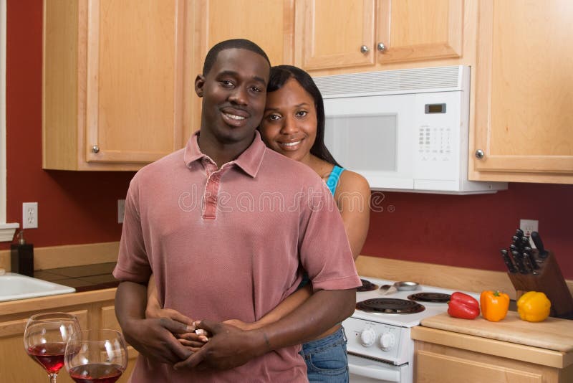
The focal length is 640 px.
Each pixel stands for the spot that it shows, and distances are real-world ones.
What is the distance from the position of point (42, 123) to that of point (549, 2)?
2.18 m

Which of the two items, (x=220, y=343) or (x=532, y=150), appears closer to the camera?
(x=220, y=343)

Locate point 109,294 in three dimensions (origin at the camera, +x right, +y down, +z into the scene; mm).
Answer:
(-705, 410, 2562)

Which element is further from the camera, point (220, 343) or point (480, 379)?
point (480, 379)

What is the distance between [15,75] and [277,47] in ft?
3.87

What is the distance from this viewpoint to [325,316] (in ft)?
3.75

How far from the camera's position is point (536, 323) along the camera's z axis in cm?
219

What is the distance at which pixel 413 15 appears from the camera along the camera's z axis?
96.8 inches

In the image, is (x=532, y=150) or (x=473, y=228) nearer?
(x=532, y=150)

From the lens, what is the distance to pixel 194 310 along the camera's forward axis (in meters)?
1.14

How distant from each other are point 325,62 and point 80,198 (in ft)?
4.61

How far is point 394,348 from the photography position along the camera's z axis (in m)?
2.22

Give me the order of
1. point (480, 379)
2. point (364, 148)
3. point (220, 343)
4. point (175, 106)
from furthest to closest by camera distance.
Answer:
point (175, 106) → point (364, 148) → point (480, 379) → point (220, 343)

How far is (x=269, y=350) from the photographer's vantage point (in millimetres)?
1100

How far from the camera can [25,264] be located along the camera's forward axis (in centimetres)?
282

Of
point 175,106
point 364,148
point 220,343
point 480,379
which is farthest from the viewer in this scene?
point 175,106

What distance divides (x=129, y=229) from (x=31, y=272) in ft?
5.86

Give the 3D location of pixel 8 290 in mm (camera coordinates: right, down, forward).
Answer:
(-1156, 413, 2674)

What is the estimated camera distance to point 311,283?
1.21 m

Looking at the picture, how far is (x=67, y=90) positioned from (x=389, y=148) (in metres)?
1.42

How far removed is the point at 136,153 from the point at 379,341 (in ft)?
4.71

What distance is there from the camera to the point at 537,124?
7.24ft

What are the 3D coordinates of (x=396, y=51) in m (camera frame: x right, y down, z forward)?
(0.43, -0.54, 2.50)
